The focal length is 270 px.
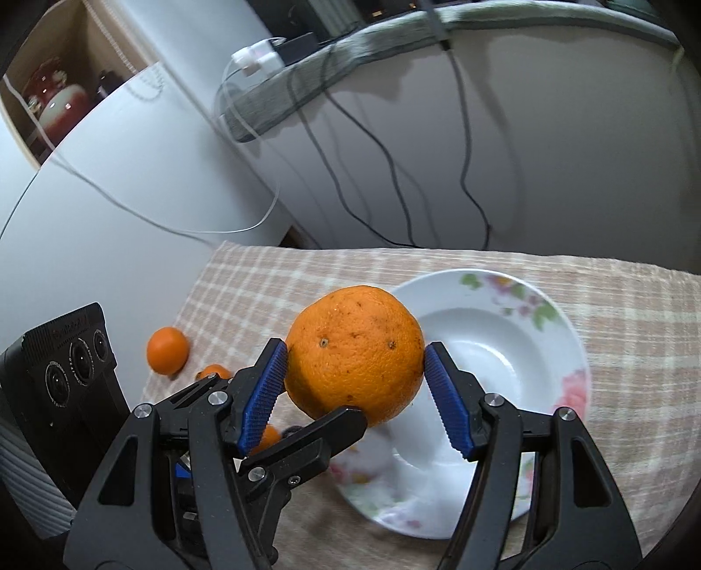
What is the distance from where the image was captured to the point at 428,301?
0.626ft

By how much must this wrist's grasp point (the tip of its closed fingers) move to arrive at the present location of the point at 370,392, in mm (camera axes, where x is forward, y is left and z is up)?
(-27, -6, -10)

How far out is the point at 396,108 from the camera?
302 millimetres

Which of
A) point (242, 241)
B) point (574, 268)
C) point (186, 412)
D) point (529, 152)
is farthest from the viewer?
point (242, 241)

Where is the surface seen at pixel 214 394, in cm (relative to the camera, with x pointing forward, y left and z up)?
(7.3, 4.4, -3.8)

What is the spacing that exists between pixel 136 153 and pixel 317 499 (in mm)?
549

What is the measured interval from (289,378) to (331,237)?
21.69 inches

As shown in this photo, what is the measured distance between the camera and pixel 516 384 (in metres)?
0.14

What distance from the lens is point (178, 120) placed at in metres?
0.37

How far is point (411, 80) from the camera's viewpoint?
0.848 ft

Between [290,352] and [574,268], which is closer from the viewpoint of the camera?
[290,352]

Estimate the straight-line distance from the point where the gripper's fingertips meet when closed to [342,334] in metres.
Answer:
0.02

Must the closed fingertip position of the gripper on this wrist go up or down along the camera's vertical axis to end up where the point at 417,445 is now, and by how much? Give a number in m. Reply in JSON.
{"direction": "down", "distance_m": 0.076}

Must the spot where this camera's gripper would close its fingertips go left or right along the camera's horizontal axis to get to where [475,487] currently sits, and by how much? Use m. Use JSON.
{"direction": "right", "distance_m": 0.029}

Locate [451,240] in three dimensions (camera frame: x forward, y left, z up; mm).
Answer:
(479, -184, 70)

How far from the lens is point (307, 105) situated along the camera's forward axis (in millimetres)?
344

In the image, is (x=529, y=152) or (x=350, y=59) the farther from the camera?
(x=529, y=152)

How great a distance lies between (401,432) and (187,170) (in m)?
0.53

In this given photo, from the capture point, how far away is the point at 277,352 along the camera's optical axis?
104 millimetres

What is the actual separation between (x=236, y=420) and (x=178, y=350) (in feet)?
1.11

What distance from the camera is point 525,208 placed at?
1.123 feet

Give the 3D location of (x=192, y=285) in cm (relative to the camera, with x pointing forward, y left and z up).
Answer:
(44.8, 30.6, -1.6)

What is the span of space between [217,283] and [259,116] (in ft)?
0.96

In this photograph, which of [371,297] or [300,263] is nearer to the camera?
[371,297]

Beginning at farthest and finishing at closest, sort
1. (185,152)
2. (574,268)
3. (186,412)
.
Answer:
1. (185,152)
2. (574,268)
3. (186,412)

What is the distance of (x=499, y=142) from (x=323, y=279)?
283mm

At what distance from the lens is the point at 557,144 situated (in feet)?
0.76
